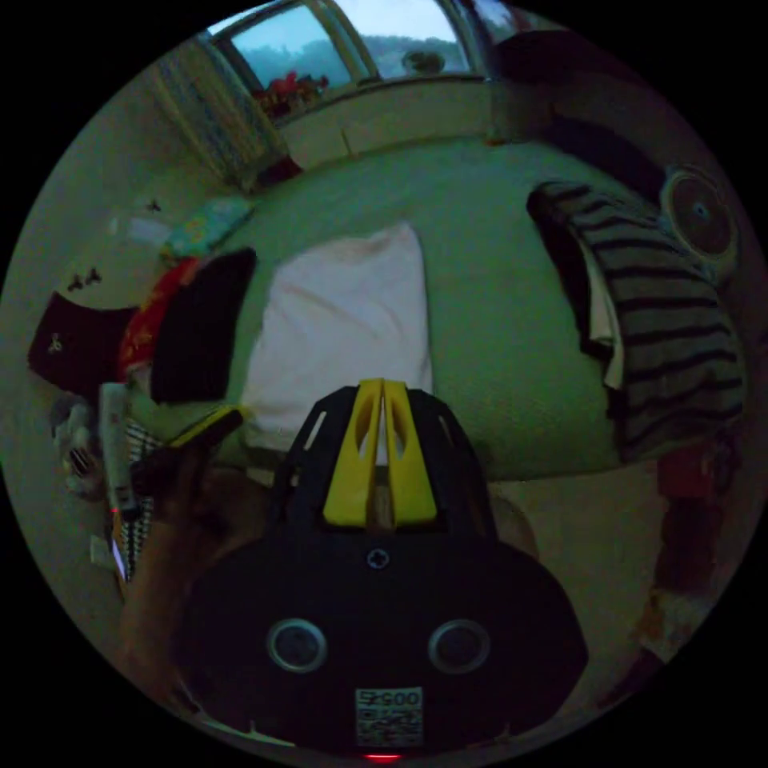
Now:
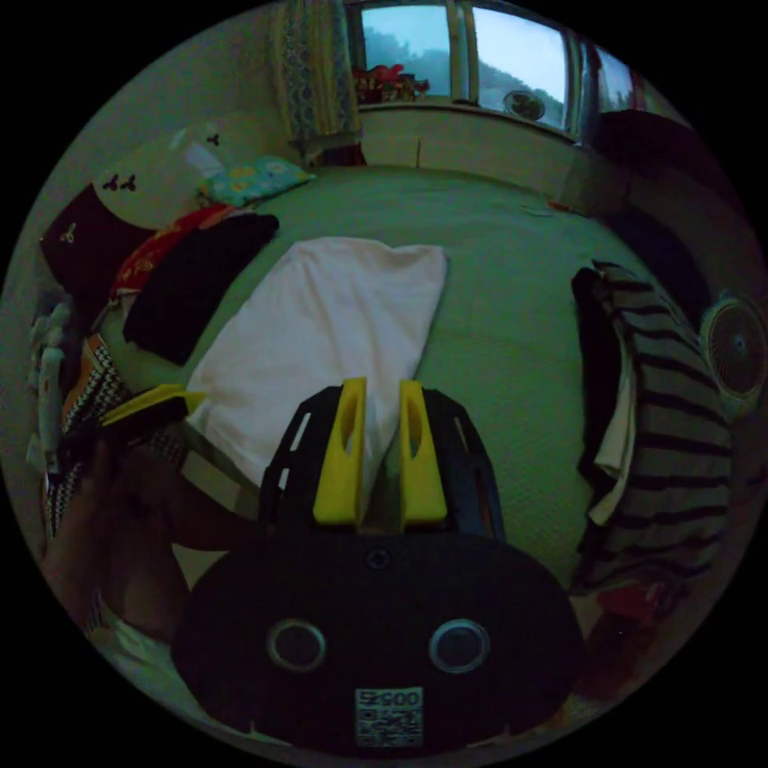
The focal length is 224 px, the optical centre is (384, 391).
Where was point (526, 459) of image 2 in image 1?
[538, 359]
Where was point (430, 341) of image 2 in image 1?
[429, 298]
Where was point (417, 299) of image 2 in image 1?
[405, 270]
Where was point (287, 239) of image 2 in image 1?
[269, 263]
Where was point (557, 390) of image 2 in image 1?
[543, 300]
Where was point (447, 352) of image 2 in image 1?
[445, 301]
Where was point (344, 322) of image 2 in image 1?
[355, 309]
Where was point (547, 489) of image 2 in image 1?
[564, 376]
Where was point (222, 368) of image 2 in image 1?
[266, 385]
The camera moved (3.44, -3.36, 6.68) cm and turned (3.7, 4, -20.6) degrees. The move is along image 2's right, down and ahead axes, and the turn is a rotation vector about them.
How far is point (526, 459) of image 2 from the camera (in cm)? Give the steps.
Same point in image 1: (538, 359)
Lens distortion: too large to triangulate
Depth: about 24.3 cm
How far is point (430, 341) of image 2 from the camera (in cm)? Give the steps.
Same point in image 1: (429, 298)
Lens distortion: small
With the camera's turn undone = (429, 298) rotated by (-3.7, -4, 20.6) degrees = (439, 334)
Disparity in x = 439 - 430 = 9 px, too small to triangulate
Depth: about 33.3 cm
